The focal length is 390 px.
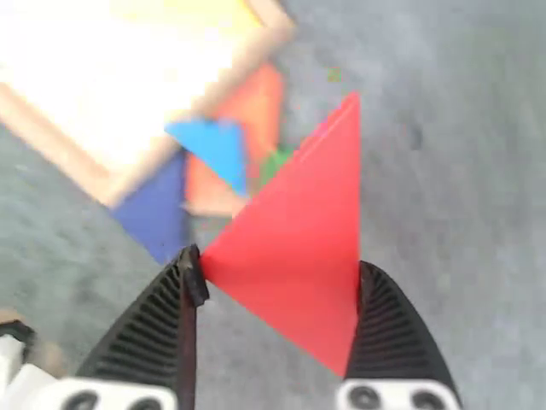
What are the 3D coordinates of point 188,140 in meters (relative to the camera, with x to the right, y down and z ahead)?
(-0.037, -0.028, 0.178)

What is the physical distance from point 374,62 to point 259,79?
5.6 cm

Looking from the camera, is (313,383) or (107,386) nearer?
(107,386)

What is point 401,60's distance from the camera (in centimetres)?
18.8

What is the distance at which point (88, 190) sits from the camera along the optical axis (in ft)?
0.621

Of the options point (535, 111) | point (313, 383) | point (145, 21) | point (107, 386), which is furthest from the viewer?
point (313, 383)

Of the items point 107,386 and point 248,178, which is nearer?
point 107,386

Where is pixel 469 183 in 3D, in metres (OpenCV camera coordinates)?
(0.111, -0.010, 0.215)

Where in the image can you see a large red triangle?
[299,248]

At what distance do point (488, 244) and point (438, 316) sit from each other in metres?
0.054

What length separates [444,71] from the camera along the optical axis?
7.56 inches

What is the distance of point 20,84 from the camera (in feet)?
0.560

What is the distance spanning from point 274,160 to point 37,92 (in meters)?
0.110

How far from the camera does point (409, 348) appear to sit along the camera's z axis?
87 mm

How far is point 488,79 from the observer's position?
7.71 inches

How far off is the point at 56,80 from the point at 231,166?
84mm

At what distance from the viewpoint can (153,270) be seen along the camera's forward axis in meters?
0.212

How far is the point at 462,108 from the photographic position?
20.0cm

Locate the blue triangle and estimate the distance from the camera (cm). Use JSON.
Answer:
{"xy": [213, 145], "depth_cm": 18.1}
